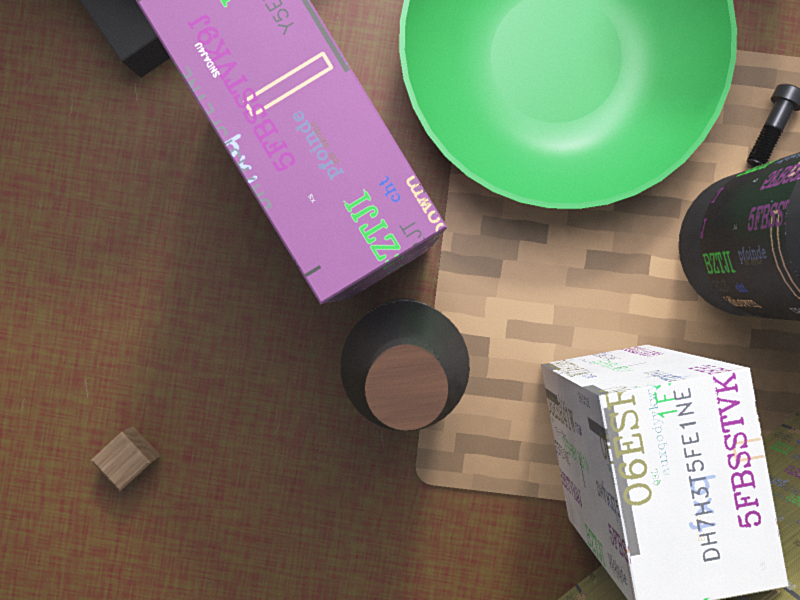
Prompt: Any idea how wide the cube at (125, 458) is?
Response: About 0.030 m across.

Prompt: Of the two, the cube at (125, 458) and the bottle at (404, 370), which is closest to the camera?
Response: The bottle, I think.

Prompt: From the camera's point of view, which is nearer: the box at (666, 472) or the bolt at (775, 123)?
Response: The box sits closer.

